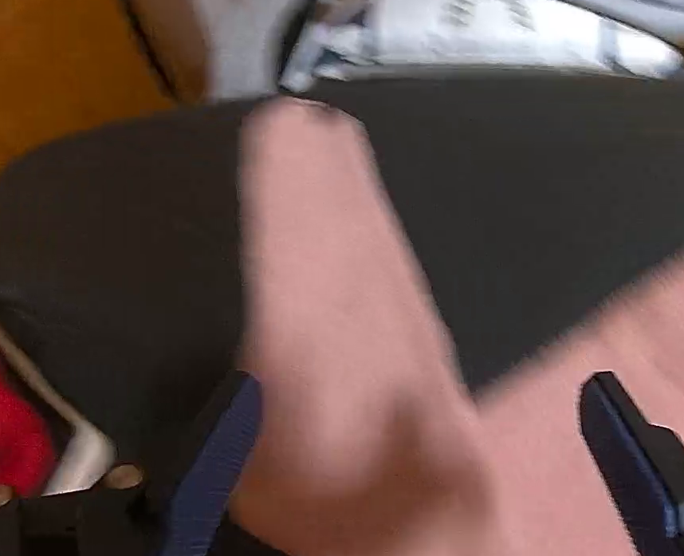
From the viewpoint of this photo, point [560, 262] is 0.242 metres away.
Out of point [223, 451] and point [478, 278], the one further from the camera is point [478, 278].
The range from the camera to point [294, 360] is 0.236 metres.
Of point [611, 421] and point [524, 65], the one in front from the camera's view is point [611, 421].
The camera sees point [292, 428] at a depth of 0.219 metres.
